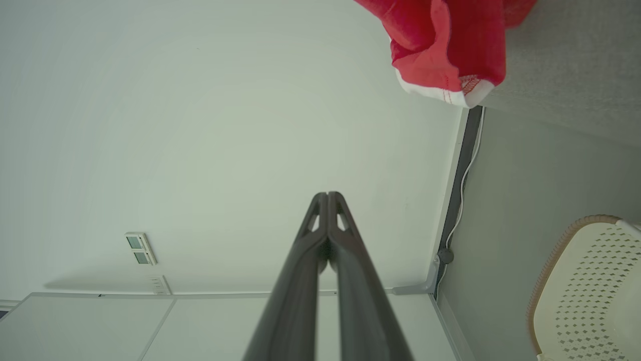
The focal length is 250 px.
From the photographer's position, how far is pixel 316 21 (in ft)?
2.086

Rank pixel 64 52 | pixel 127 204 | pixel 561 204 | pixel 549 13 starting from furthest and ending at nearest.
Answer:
pixel 127 204 → pixel 64 52 → pixel 561 204 → pixel 549 13

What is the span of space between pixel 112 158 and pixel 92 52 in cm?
30.1

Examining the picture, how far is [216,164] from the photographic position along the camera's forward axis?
79.5 cm

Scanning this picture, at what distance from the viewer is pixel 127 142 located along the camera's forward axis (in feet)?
2.411

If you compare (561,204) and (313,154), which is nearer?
(561,204)

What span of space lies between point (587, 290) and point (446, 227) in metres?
0.486

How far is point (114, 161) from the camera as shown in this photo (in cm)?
75.3

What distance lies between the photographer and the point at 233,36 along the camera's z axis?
63.3 cm

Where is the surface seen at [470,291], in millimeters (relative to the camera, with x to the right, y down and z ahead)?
(477, 347, 770)

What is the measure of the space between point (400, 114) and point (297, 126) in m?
0.311

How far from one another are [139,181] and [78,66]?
1.153 feet

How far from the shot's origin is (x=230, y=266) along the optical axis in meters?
0.936

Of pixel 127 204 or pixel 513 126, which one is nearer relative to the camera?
pixel 513 126

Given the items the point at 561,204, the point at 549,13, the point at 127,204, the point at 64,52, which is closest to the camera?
the point at 549,13

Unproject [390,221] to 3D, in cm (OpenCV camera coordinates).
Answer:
(25.7, 14.8, 89.6)

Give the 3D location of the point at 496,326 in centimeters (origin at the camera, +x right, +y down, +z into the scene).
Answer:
(48.6, 39.8, 66.2)

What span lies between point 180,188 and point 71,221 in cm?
41.6

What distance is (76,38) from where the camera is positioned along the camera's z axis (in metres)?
0.592

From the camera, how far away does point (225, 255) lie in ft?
3.029

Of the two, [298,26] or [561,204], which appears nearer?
[561,204]

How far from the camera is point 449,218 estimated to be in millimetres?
855

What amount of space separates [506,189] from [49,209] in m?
1.395
